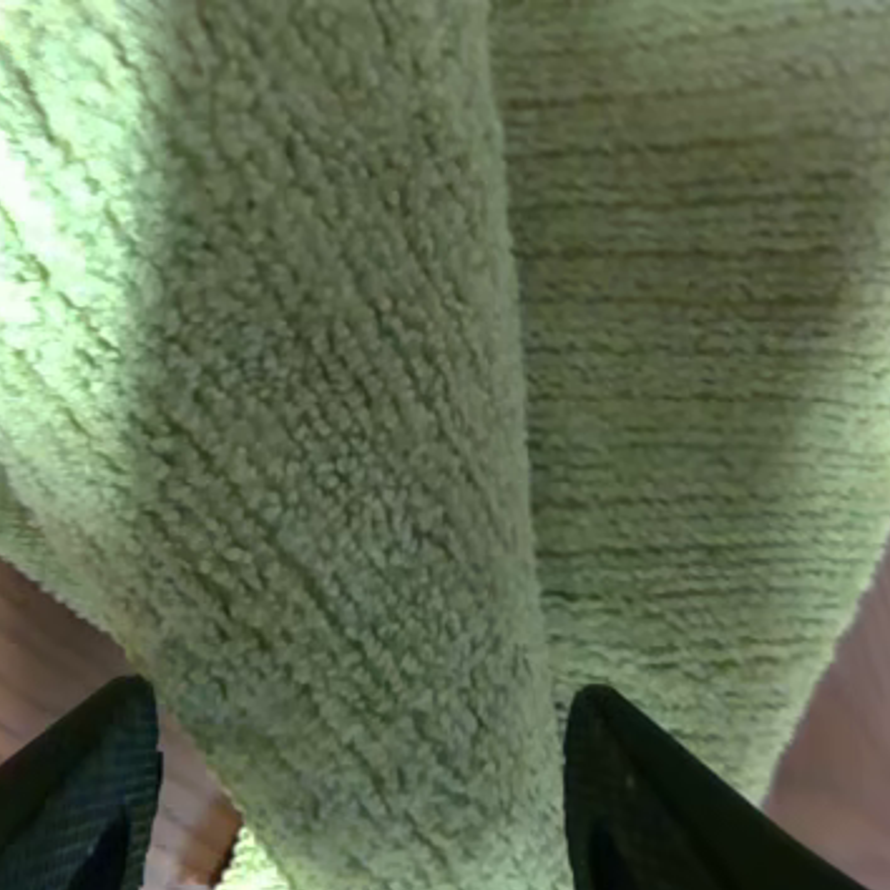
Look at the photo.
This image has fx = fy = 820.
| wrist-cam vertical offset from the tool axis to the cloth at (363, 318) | 48 mm up. |
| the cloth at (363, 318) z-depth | 86 mm. |
